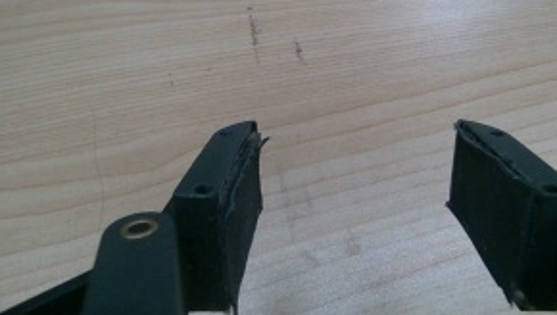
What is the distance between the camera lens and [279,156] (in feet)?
0.58

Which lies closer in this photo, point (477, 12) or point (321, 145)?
point (321, 145)

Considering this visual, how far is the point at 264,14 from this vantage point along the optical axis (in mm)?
221

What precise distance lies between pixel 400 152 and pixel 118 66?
143 millimetres

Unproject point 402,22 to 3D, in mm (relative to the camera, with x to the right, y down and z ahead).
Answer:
(65, -71, 211)

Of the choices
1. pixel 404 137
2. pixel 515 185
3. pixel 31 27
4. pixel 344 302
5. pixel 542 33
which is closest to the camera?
pixel 515 185

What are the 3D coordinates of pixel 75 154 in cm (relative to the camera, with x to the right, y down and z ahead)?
(-8.7, -0.2, 18.7)

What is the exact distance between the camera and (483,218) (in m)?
0.09

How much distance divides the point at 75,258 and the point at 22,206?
3.5cm

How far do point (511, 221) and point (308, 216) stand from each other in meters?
0.10

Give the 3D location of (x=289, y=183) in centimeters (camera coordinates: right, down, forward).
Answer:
(0.5, 1.0, 17.1)

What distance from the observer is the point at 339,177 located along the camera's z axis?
17.1 centimetres

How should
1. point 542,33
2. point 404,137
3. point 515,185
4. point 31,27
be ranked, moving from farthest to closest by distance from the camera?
1. point 31,27
2. point 542,33
3. point 404,137
4. point 515,185

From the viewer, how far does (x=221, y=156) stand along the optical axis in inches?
3.46

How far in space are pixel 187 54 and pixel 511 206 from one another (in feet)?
0.57

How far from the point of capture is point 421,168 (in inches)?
6.68

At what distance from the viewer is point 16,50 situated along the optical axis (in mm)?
221

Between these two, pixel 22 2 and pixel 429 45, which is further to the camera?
pixel 22 2

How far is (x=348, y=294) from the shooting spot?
148mm

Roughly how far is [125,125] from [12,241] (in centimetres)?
6.1

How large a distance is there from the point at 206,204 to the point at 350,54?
15.0 centimetres

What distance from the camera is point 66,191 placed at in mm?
179

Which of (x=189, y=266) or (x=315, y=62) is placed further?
(x=315, y=62)
